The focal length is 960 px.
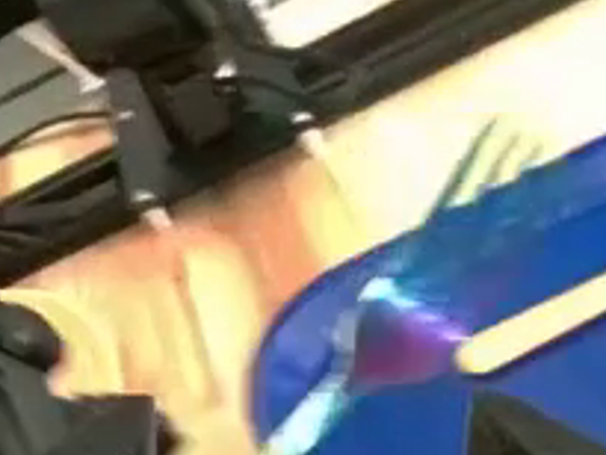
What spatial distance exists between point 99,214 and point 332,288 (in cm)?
19.9

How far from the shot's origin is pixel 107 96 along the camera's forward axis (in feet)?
2.226

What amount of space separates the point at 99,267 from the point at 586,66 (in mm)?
302

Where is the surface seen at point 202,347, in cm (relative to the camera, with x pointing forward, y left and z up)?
(48.8, 5.2, -6.2)

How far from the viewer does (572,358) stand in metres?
0.400

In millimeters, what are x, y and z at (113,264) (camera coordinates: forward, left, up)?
(570, 114, -22)

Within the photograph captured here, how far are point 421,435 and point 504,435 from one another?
0.312 meters

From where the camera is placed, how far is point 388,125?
568mm

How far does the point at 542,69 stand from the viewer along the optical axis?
21.88 inches

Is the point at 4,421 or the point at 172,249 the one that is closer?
the point at 4,421

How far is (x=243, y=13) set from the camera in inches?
23.71

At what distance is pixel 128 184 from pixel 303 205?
0.375 feet

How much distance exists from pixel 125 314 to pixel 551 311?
0.234 meters

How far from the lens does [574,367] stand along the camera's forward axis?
0.396 meters

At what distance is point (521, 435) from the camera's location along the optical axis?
0.093m

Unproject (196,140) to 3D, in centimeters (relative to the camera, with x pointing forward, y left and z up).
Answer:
(58.1, 6.5, 5.2)

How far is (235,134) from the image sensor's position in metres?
0.582

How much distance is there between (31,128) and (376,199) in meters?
0.329

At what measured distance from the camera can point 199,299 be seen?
51.7 cm
